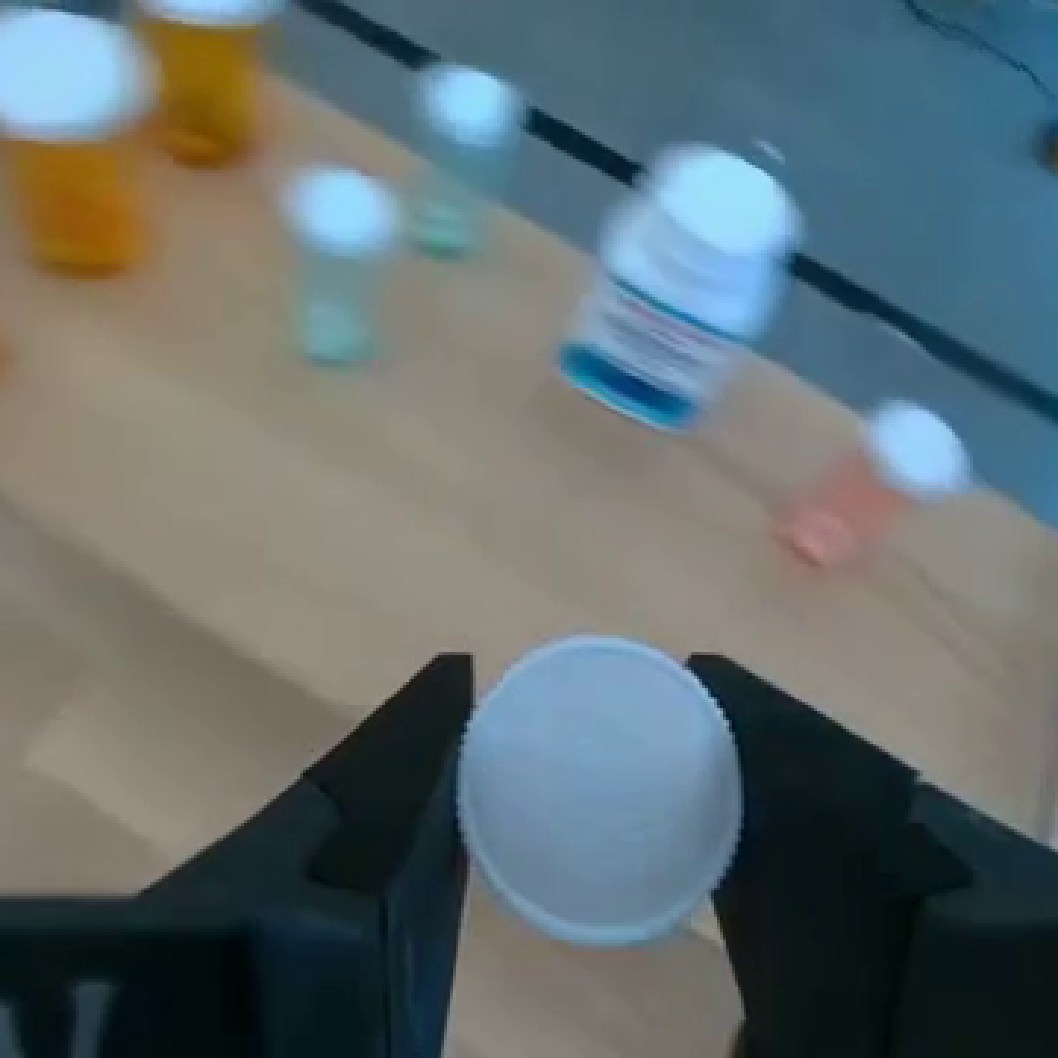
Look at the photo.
Looking from the camera, should the label 'the pink bottle at 903,471 is on the right of the white bottle at 700,233' be rejected?
no
Scanning sideways across the image, starting from which edge, left or right, would the white bottle at 700,233 turn up sooner?
right
If this scene were split into depth-ordered layers for compositing, would the layer for the white cap at 598,765 sit below the layer for the white bottle at 700,233?
no
If a hook dragged the pink bottle at 903,471 horizontally until it reached the nearer side edge of the picture, would it move left or right?
right
A curtain is lowered over the photo from its top edge. Which of the white bottle at 700,233 or the white cap at 598,765 gets covered first?
the white bottle
